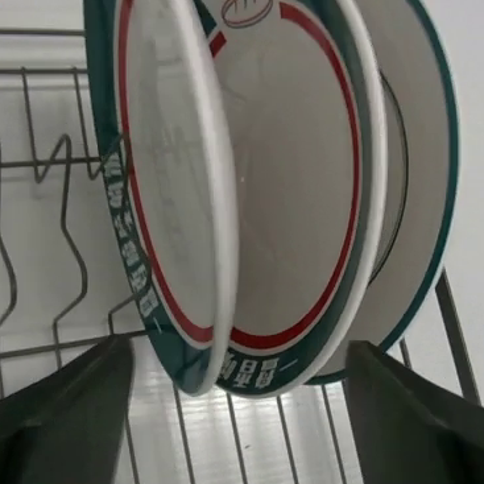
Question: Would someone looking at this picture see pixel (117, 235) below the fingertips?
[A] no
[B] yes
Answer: A

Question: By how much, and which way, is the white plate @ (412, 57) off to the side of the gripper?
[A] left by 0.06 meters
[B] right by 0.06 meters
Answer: B

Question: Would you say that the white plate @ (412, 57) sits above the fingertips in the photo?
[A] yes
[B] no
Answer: A

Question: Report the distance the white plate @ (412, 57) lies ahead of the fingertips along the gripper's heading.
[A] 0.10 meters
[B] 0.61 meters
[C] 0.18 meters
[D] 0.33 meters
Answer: A

